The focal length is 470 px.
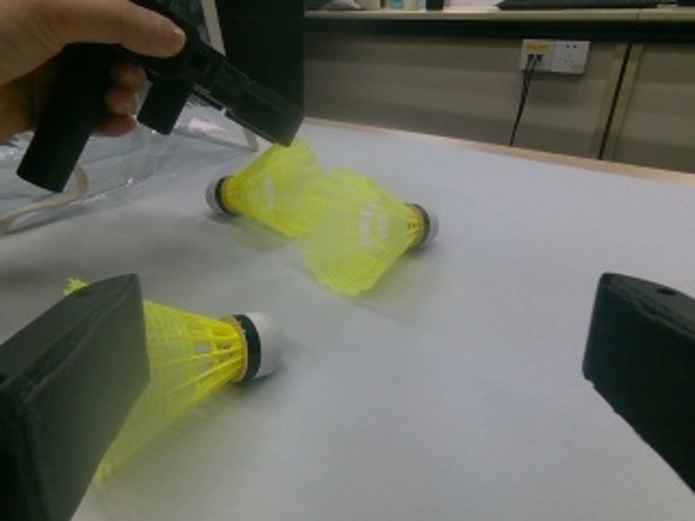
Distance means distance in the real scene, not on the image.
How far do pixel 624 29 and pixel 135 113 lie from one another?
1330 millimetres

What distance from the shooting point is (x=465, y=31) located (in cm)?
140.4

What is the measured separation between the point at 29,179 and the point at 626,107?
1.423 metres

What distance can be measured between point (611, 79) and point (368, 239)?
129.8 cm

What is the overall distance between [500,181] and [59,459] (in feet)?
1.231

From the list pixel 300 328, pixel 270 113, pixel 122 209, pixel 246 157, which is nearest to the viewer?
pixel 300 328

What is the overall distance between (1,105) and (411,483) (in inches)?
10.16

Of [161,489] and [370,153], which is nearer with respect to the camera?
[161,489]

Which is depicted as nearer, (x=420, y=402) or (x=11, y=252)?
(x=420, y=402)

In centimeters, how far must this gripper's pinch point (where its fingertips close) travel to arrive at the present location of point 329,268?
15.1

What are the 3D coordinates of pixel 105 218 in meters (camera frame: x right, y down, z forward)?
(-0.178, -0.031, 0.336)

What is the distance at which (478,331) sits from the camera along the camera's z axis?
0.729ft

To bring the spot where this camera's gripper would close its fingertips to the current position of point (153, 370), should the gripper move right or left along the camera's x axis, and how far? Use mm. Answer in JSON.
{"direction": "left", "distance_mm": 66}

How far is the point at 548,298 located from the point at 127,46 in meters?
0.240

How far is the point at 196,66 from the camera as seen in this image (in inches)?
9.06

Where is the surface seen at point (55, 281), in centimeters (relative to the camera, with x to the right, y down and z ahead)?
(-16.7, 1.2, 26.0)

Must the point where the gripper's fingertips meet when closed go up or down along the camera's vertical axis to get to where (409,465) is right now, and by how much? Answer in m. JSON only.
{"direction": "down", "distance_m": 0.063}

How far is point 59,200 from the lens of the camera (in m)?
0.335

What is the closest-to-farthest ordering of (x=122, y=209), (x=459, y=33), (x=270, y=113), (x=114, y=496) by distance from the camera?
(x=114, y=496)
(x=270, y=113)
(x=122, y=209)
(x=459, y=33)

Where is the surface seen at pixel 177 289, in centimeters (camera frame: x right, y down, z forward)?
(-9.3, 1.6, 25.3)

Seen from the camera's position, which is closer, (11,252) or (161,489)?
(161,489)

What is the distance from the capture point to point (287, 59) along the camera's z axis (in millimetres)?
1325

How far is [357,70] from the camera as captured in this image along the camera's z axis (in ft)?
5.401

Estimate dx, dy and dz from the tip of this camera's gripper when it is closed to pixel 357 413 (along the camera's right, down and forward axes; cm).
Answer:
(0.1, 5.2, 6.7)

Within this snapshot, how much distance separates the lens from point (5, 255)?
0.287 m

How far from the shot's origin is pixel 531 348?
0.696 feet

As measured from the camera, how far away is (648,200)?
346 mm
